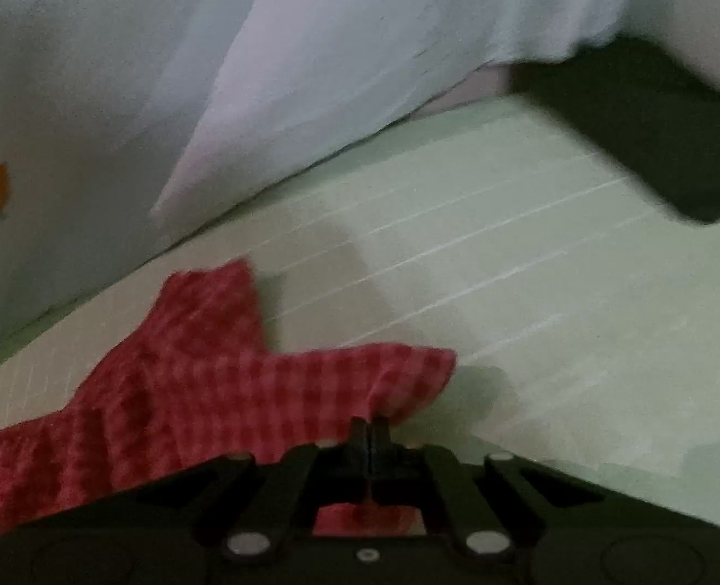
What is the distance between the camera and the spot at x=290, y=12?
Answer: Somewhere near 29.4 centimeters.
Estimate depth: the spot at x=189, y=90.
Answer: Looks like 31.4 centimeters.
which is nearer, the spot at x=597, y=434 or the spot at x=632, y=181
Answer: The nearer one is the spot at x=597, y=434.
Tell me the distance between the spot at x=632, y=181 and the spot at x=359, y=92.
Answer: ~27.2 centimeters
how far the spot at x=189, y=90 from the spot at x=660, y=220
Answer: They're about 41.5 centimeters apart.
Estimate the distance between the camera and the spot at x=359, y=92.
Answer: The spot at x=359, y=92 sits about 37.5 centimeters away.
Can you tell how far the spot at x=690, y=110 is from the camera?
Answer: Looks like 29.7 centimeters.
